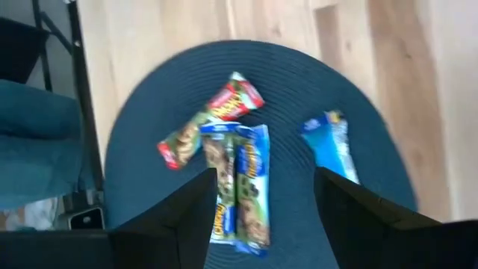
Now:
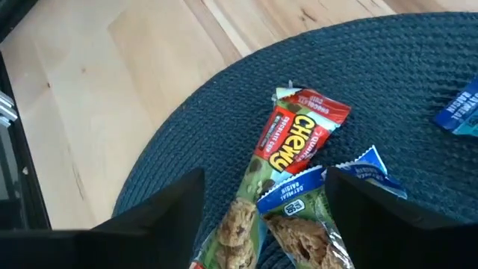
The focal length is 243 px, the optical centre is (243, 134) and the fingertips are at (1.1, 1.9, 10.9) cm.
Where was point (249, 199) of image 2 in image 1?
[196, 124]
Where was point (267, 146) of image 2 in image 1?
[215, 102]
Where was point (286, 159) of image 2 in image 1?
[220, 113]
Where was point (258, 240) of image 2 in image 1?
[196, 144]
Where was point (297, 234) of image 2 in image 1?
[213, 148]
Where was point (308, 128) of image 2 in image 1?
[238, 103]
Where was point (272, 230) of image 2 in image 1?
[203, 142]
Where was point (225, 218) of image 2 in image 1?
[181, 128]
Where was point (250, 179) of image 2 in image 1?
[200, 115]
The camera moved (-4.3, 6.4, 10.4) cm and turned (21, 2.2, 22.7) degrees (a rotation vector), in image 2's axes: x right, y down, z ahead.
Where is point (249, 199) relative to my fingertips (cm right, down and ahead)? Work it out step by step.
In image 1: (196, 124)
Lens distortion: small
With the camera's turn undone = (196, 124) rotated by (-21, -2.2, -22.7) degrees = (201, 237)
Disparity in x = 201 - 249 = -48 px
Pixels from centre = 201 - 243 = -42 px
Depth = (focal length * move right - pixels from centre * move ahead) / disparity = (243 * (-4.3) - (-42) * 10.4) / (-48) = (-1044.9 - (-436.8)) / (-48) = -608.1 / (-48) = 12.7 cm
Right of the camera = (x - centre x) * depth / focal length = (249 - 243) * 12.7 / 243 = 0.3 cm
Down from the camera = (y - centre y) * depth / focal length = (199 - 134) * 12.7 / 243 = 3.4 cm
From the fingertips = (right, down, depth) - fingertips = (0.3, 3.4, 12.7) - (1.1, 1.9, 10.9) = (-0.8, 1.5, 1.8) cm
Would the fingertips close on that exact spot? no
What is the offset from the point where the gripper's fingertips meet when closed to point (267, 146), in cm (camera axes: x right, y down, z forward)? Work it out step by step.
In image 1: (215, 102)
Lens distortion: small
With the camera's turn undone = (215, 102) rotated by (-21, -2.2, -22.7) degrees = (212, 206)
Disparity in y = 206 - 146 = 60 px
Pixels from centre = 206 - 134 = 72 px
Depth = (focal length * move down - pixels from centre * move ahead) / disparity = (243 * 6.4 - 72 * 10.4) / 60 = (1555.2 - 748.8) / 60 = 806.4 / 60 = 13.4 cm
Right of the camera = (x - centre x) * depth / focal length = (267 - 243) * 13.4 / 243 = 1.3 cm
Down from the camera = (y - centre y) * depth / focal length = (146 - 134) * 13.4 / 243 = 0.7 cm
From the fingertips = (right, down, depth) - fingertips = (1.3, 0.7, 13.4) - (1.1, 1.9, 10.9) = (0.2, -1.2, 2.5) cm
Would the fingertips close on that exact spot? no
